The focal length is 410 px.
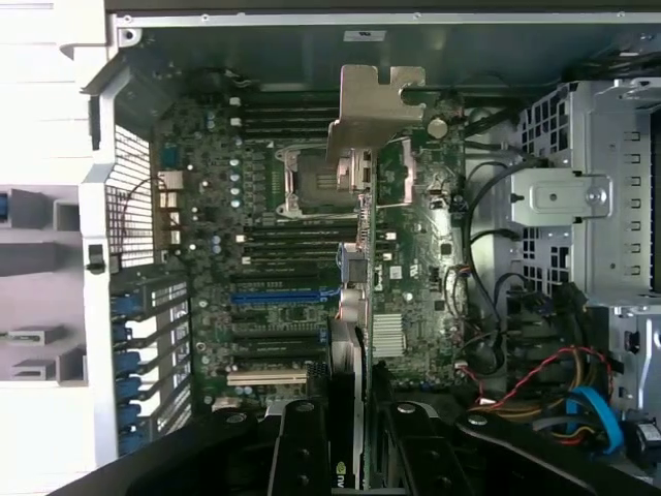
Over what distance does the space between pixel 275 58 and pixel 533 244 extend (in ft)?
0.986

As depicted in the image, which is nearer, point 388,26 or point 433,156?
point 388,26

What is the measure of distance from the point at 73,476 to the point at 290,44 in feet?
1.602

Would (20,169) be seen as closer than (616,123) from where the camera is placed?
No

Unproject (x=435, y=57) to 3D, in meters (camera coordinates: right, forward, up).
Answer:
(0.088, 0.336, 0.163)

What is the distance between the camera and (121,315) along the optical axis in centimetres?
30.0

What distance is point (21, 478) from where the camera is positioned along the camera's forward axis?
1.425 ft

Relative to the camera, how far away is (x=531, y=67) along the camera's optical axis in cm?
36.0

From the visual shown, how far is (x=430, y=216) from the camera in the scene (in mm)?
416

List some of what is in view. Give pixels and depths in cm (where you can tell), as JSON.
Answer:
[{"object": "motherboard", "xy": [413, 268], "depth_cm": 41.8}, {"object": "gpu", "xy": [355, 341]}]

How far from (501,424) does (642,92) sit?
0.336m

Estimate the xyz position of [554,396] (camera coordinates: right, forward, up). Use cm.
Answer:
(18.4, 33.0, -11.7)

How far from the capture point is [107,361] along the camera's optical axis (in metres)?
0.265

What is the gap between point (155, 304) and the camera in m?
0.325

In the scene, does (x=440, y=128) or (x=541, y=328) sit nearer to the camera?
(x=541, y=328)

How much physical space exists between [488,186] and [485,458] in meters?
0.307

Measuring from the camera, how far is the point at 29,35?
42.2cm

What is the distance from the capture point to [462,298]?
0.421 metres
